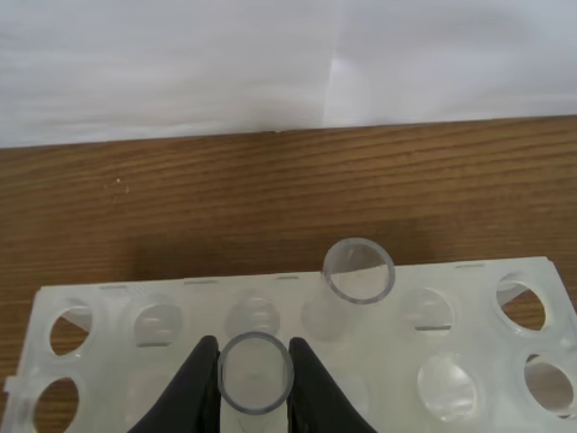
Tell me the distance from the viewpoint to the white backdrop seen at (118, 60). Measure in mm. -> 229 mm
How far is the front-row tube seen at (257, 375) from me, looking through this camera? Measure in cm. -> 8 cm
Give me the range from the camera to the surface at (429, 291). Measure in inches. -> 5 in
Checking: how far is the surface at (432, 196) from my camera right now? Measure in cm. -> 26 cm
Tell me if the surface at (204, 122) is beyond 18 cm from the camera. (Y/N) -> Y
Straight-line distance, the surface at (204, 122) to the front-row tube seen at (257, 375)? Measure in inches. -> 9 in
